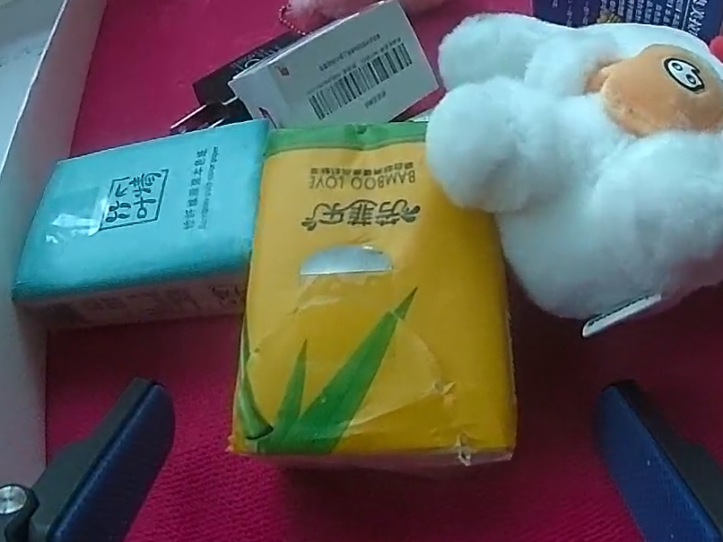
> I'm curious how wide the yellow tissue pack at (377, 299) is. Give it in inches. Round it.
about 2 inches
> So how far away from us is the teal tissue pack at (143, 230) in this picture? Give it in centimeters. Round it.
about 13 centimeters
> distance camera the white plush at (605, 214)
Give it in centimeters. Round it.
about 8 centimeters
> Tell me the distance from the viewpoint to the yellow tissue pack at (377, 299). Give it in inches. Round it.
about 4 inches
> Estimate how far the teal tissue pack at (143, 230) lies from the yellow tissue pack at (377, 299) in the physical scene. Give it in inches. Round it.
about 3 inches
